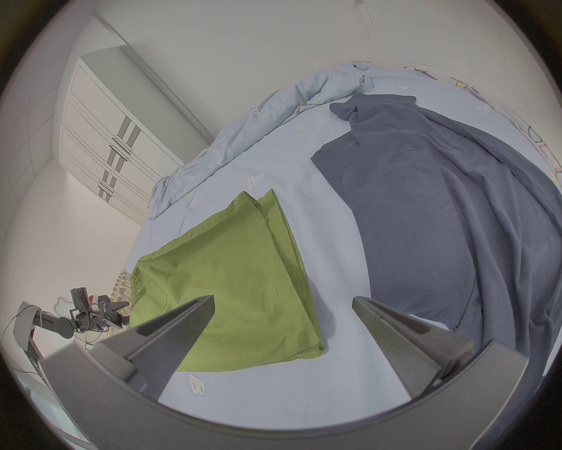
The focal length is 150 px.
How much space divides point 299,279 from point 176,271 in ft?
0.855

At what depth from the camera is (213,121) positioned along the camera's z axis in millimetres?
1236

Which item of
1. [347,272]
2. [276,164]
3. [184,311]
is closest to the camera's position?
[184,311]

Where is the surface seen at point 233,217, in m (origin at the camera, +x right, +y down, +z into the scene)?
(-0.078, -0.014, 0.248)

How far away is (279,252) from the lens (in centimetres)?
20.1

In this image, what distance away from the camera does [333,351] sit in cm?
11.5

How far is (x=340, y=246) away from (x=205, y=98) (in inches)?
64.67

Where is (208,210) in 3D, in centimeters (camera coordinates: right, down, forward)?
(-20.0, -4.2, 39.7)

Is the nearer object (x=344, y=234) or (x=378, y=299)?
(x=378, y=299)

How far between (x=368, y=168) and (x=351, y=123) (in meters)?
0.135

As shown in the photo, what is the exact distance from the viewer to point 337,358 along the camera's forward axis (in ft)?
0.358

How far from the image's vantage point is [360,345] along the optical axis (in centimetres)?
10.6

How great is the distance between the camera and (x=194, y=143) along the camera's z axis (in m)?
1.214

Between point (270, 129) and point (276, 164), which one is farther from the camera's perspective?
point (270, 129)

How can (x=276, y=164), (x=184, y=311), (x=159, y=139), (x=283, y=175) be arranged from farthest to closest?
(x=159, y=139) → (x=276, y=164) → (x=283, y=175) → (x=184, y=311)

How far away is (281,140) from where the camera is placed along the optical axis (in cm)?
40.7

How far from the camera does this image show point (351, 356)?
0.342 feet

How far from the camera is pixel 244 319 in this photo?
158 millimetres

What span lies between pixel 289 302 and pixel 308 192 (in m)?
0.169

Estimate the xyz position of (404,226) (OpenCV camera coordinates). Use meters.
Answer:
(0.132, 0.001, 0.134)

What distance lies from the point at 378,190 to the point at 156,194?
4.076ft

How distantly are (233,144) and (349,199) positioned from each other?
1.618ft
